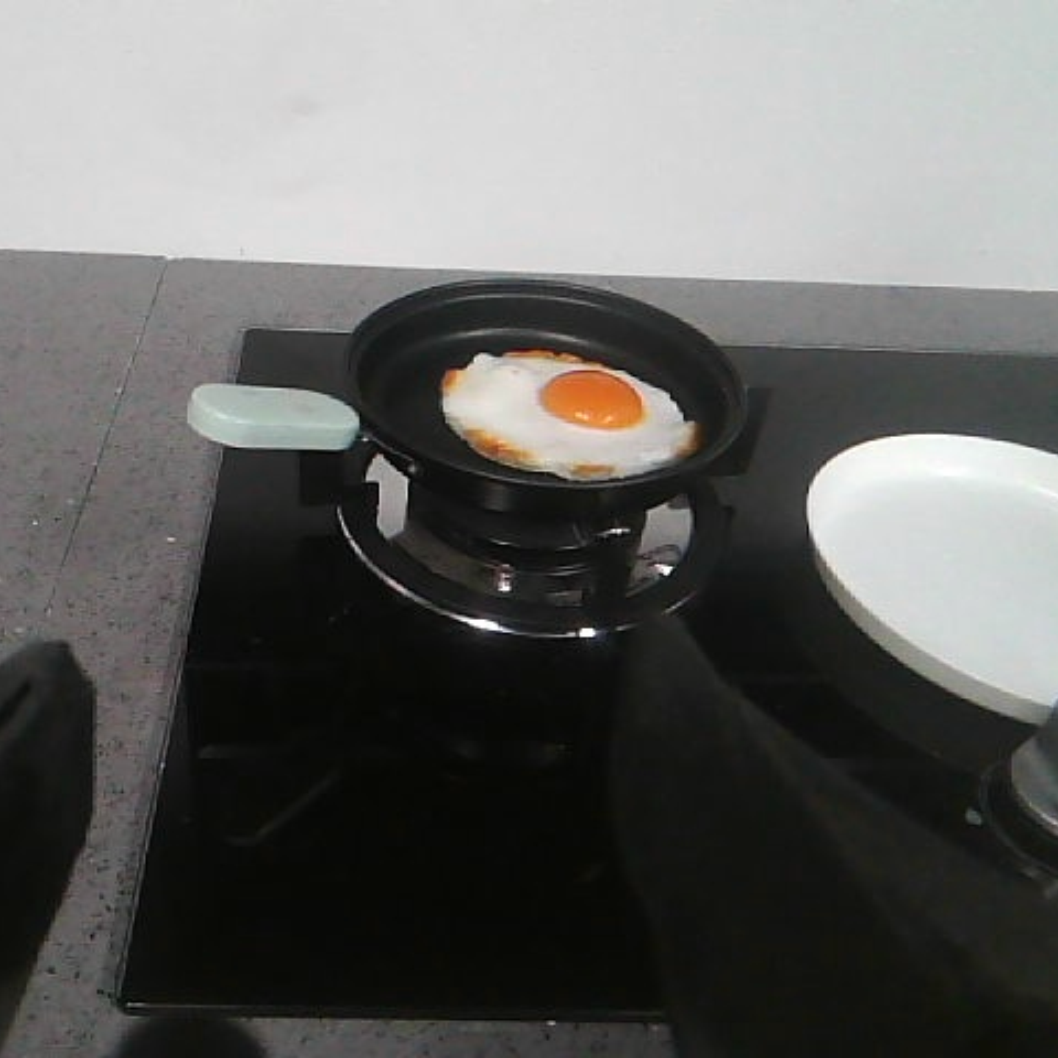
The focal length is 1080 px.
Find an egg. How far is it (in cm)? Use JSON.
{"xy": [567, 417], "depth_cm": 44.8}
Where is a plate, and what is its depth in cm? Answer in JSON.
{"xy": [944, 534], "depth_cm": 50.7}
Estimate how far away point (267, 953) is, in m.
0.334
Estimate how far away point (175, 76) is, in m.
0.656
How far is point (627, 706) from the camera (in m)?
0.116
